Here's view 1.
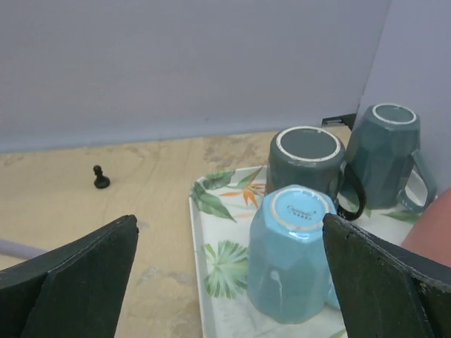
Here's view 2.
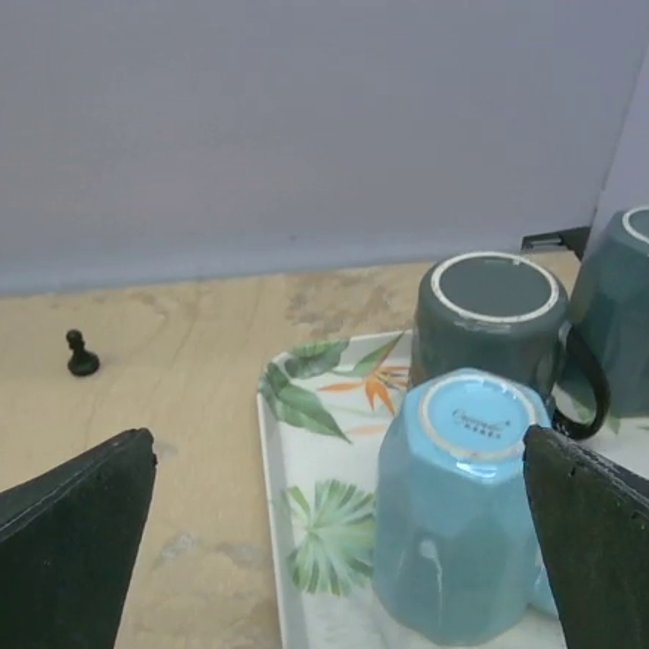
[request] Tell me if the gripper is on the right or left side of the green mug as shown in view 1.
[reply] Left.
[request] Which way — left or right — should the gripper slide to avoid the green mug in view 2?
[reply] Left.
